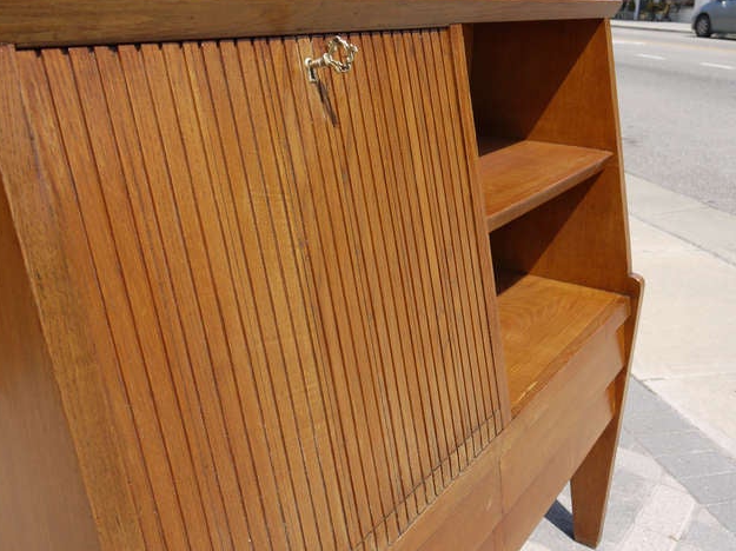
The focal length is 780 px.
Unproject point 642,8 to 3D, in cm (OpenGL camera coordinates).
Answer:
(1159, 1127, -3374)

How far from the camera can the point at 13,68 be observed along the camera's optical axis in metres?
0.69

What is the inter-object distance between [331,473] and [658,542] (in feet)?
6.05

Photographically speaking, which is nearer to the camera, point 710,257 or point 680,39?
point 710,257

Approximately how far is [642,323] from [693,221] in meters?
2.20

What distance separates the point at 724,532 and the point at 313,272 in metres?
2.12

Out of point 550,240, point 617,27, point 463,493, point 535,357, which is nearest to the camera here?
point 463,493

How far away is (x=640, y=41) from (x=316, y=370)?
70.3ft

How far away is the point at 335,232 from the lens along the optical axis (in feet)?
3.51

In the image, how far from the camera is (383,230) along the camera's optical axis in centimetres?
117

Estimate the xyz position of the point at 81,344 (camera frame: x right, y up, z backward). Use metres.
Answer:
(-0.28, -0.07, -0.75)

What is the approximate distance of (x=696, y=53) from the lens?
55.5 ft

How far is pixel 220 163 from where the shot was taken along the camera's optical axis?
89 cm

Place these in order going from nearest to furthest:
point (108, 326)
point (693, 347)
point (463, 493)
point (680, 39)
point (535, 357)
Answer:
point (108, 326), point (463, 493), point (535, 357), point (693, 347), point (680, 39)

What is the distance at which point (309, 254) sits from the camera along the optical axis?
103 centimetres

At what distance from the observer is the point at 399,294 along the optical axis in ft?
3.97

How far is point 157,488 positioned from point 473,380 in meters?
0.75

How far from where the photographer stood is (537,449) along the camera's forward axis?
1.77 meters

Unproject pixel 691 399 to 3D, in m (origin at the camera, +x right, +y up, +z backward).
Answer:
(1.39, -0.54, -3.42)

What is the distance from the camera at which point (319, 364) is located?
3.44ft

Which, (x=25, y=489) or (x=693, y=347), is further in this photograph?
(x=693, y=347)

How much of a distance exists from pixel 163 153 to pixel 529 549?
2123 millimetres

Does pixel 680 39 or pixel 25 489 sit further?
pixel 680 39
